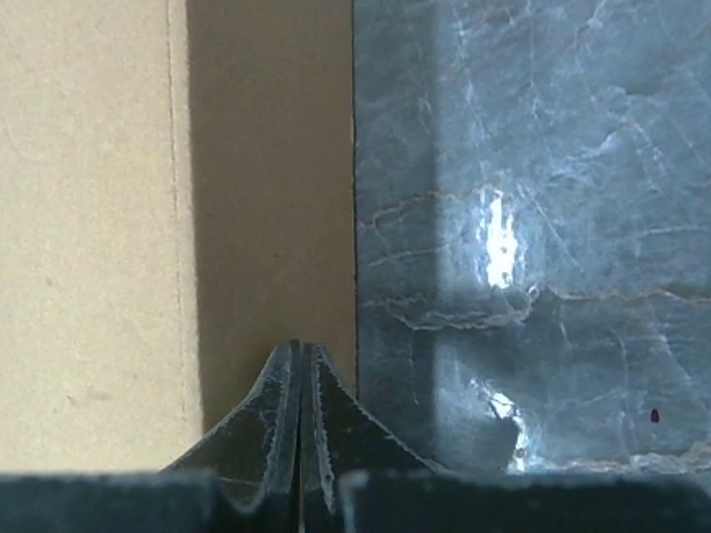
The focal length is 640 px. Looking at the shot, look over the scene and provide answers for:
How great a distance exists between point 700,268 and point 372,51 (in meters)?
0.094

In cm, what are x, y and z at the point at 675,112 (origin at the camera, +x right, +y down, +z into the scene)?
(6.5, -3.1, 13.3)

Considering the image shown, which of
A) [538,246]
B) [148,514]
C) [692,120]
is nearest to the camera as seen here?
[148,514]

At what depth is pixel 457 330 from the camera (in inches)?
6.54

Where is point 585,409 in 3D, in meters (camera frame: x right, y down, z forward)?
(0.053, 0.033, 0.150)

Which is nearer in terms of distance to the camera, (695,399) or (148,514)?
(148,514)

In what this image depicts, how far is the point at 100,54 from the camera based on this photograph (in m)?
0.140

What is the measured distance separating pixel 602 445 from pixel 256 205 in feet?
0.313

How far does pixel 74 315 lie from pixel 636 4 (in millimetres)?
146

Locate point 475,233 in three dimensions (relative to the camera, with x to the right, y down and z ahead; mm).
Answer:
(29, -8, 160)

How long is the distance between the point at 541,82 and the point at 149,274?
3.84 inches

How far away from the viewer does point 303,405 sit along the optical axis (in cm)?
10.6

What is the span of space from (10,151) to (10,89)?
16 millimetres

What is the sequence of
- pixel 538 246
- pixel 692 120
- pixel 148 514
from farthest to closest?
1. pixel 538 246
2. pixel 692 120
3. pixel 148 514

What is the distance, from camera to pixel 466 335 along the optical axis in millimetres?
165

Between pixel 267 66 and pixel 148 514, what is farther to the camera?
pixel 267 66

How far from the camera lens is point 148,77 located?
13.2 cm

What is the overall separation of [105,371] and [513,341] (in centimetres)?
9.9

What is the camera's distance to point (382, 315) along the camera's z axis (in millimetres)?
178

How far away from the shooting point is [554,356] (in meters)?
0.153

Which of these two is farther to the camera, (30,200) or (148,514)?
(30,200)

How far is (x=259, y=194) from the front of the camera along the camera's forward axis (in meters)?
0.143

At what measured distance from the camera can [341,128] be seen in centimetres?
16.8
